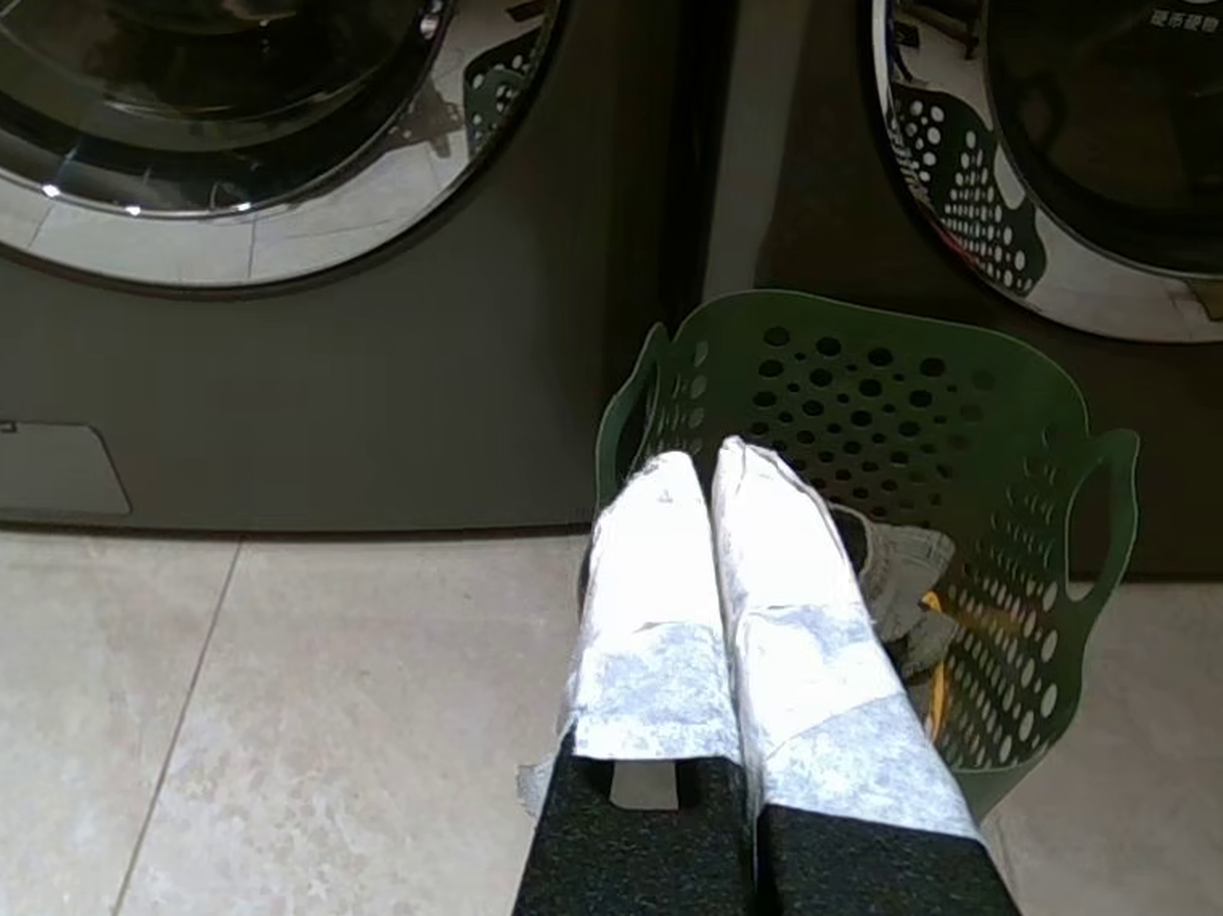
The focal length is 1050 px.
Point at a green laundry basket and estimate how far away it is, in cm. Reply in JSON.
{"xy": [928, 421], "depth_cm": 82.9}
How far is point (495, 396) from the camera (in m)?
0.875
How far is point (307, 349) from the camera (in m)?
0.825
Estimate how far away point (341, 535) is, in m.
0.996
